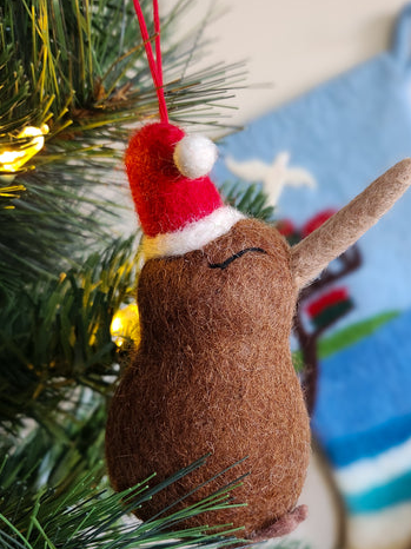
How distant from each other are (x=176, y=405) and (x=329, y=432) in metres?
0.62

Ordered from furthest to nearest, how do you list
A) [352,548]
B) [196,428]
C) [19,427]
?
[352,548] > [19,427] > [196,428]

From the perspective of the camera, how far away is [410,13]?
0.89 meters

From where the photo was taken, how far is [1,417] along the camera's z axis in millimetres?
359

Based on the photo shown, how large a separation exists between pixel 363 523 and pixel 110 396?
565 millimetres

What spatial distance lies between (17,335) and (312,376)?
52 cm

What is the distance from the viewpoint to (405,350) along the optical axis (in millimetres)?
844

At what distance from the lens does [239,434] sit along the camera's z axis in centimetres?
25

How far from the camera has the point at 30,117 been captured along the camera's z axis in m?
0.28

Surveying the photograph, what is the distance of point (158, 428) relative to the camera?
0.82ft

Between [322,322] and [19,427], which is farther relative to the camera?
[322,322]

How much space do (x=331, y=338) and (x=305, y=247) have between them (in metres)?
0.59

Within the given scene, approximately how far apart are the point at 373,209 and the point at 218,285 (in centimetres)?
6

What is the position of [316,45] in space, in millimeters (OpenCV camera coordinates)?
(139, -286, 912)

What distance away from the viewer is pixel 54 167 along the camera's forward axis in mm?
340

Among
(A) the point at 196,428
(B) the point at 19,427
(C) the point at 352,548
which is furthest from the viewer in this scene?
(C) the point at 352,548

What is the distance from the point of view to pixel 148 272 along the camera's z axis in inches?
10.7

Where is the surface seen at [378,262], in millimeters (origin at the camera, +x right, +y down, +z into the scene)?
(209, -15, 856)

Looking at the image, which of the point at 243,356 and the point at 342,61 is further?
the point at 342,61

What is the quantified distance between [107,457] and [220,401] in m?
0.05

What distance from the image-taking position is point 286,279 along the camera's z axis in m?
0.27

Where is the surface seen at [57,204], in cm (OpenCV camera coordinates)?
(-8, -4, 37)

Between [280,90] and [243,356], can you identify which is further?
[280,90]
